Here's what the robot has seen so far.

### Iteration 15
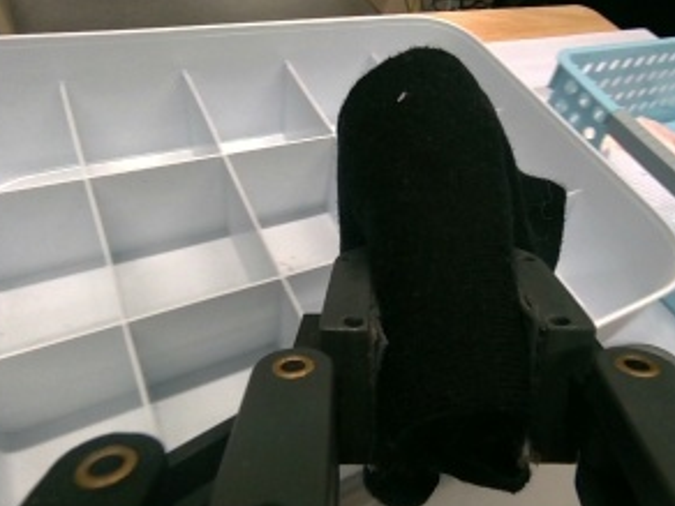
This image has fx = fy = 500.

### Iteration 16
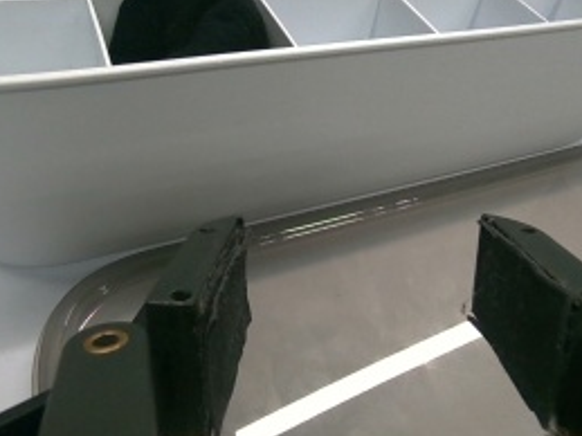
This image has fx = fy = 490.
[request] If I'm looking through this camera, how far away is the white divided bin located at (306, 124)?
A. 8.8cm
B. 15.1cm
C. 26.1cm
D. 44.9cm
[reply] B
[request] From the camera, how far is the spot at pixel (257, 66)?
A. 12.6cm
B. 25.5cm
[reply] A
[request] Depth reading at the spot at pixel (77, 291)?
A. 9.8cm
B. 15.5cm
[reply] B
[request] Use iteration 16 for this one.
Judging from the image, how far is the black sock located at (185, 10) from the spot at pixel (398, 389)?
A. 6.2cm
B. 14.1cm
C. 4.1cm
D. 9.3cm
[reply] B
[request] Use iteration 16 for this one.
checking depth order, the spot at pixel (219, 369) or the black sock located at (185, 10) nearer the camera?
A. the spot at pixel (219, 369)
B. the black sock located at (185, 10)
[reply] A
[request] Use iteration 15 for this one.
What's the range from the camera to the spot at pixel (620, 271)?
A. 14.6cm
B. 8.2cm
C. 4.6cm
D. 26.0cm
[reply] D
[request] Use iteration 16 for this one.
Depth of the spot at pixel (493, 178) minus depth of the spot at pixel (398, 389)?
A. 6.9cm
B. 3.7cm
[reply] A
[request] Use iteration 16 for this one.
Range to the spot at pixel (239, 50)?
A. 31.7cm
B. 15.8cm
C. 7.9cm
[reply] B
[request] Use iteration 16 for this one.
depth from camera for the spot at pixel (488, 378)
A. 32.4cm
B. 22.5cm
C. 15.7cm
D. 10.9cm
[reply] C
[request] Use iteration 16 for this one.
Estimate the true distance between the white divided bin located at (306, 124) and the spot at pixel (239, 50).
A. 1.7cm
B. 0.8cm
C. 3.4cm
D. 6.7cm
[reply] C
